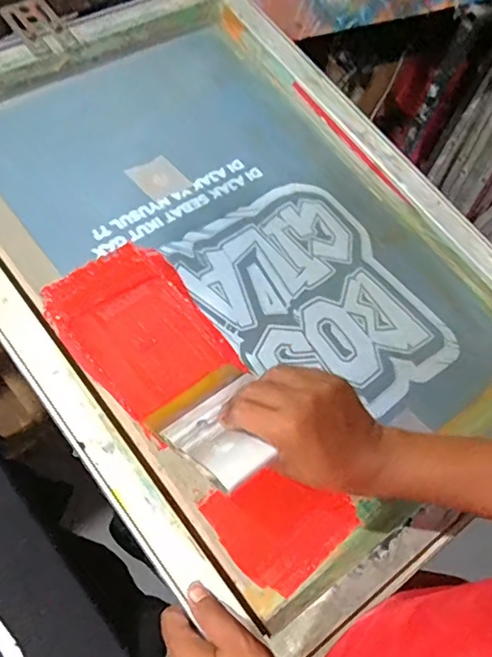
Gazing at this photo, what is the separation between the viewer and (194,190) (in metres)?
0.62

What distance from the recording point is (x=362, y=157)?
659 mm

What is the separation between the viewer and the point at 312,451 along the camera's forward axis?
385 mm

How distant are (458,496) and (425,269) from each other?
297 mm

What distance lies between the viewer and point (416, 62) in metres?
1.55

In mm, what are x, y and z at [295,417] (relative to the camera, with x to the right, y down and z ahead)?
(34, 64, 382)

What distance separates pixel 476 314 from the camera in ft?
1.96

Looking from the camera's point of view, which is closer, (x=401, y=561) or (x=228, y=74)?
(x=401, y=561)

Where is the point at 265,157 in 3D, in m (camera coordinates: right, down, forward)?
(0.023, -0.184, 0.661)

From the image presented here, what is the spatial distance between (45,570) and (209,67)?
0.60 metres

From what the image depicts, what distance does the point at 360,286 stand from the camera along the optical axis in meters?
0.59

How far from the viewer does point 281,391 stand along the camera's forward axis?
15.87 inches

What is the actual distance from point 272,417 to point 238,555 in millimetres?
133

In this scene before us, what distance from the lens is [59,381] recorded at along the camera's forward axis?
463mm

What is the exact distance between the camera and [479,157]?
4.917ft

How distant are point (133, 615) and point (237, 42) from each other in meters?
0.65

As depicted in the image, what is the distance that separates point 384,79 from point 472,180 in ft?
1.20

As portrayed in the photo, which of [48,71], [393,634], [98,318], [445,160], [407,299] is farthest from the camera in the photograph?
[445,160]

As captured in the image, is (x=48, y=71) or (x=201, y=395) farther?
(x=48, y=71)

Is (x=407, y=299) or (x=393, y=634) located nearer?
(x=393, y=634)

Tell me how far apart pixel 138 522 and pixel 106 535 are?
0.185 ft

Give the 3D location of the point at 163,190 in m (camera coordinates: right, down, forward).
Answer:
(-0.085, -0.138, 0.610)

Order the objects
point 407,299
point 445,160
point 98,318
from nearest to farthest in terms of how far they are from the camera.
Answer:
point 98,318 < point 407,299 < point 445,160
